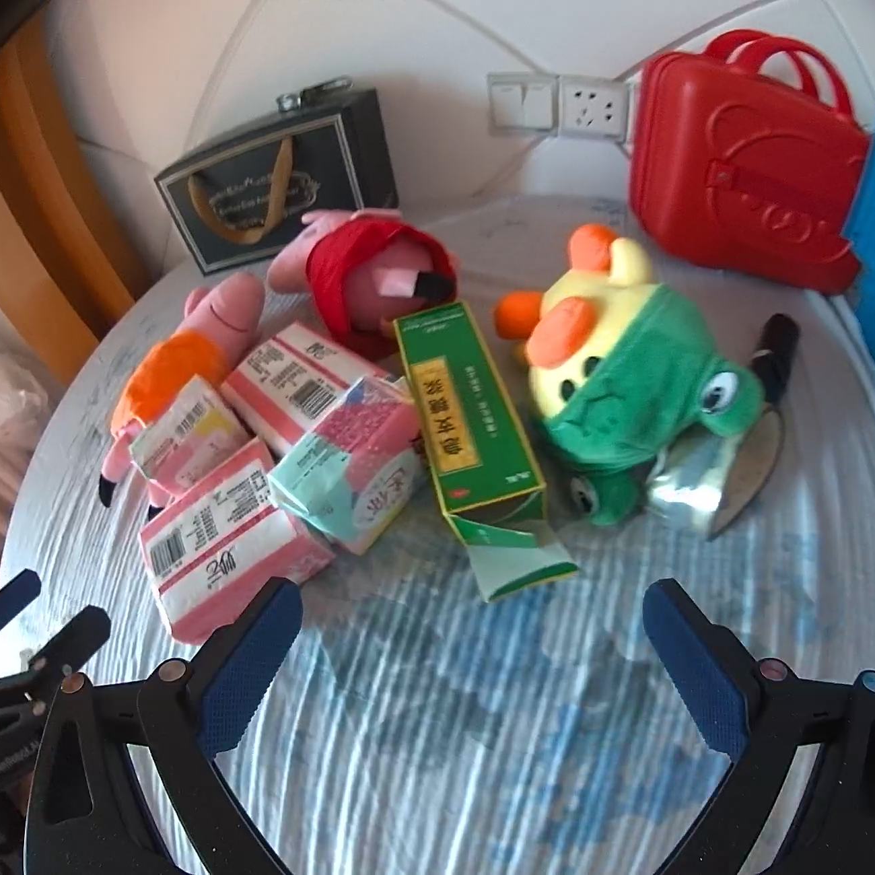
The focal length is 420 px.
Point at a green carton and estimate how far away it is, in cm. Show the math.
Pixel: (486, 475)
Opposite edges: (431, 466), (523, 432)
Apparent size = √((523 - 431)² + (466 - 432)²) = 98 px
Physical size ≈ 5.1 cm
Distance = focal length · physical size / apparent size = 420 · 5.1 / 98 = 21.9 cm
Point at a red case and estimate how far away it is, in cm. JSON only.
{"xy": [744, 168], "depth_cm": 23.4}
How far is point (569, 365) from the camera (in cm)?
19.8
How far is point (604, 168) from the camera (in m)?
0.397
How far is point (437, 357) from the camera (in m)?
0.245
